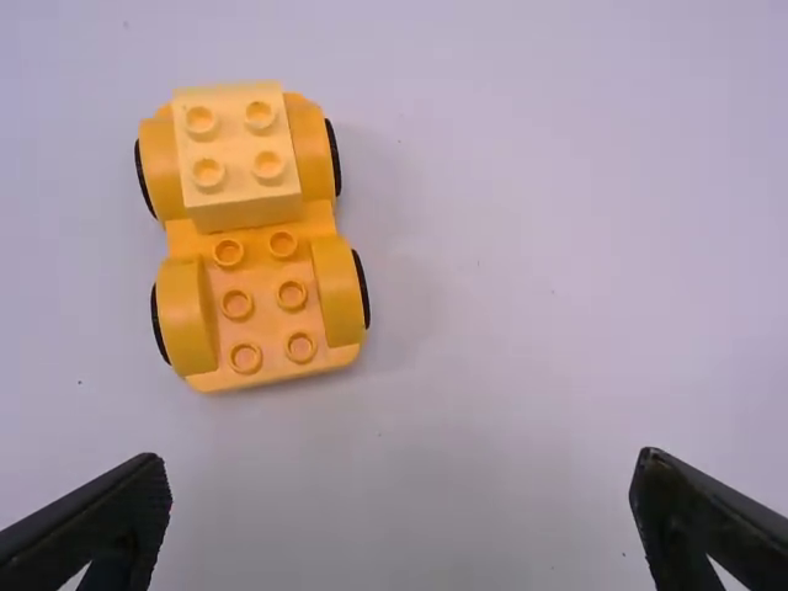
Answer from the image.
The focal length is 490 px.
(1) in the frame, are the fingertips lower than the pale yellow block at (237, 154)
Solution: yes
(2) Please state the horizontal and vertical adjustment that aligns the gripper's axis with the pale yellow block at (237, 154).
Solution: 4.6 cm to the left, 5.1 cm up
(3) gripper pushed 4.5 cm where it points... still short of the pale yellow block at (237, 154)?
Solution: yes
